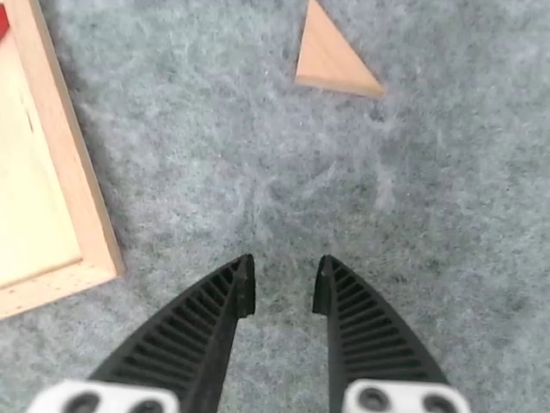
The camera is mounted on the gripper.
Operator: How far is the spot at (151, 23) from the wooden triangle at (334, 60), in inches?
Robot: 2.9 inches.
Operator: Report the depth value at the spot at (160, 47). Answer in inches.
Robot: 6.2 inches.
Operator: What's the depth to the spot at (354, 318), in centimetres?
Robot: 9.9 centimetres.
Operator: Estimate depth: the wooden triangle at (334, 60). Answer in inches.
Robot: 6.0 inches.
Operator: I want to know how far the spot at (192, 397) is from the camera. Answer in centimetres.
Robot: 7.5 centimetres.
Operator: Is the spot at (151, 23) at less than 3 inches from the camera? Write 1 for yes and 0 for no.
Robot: 0
